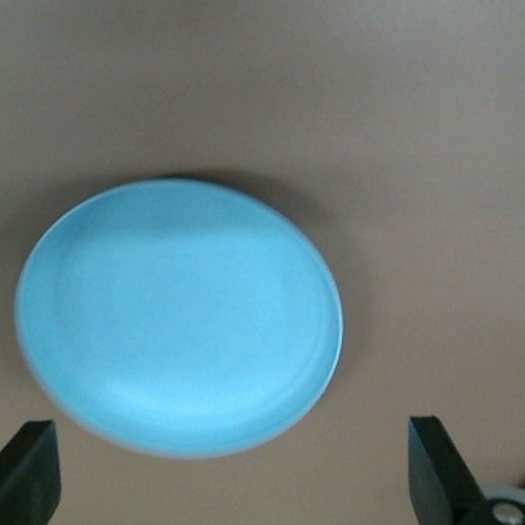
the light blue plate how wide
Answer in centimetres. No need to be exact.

~21 centimetres

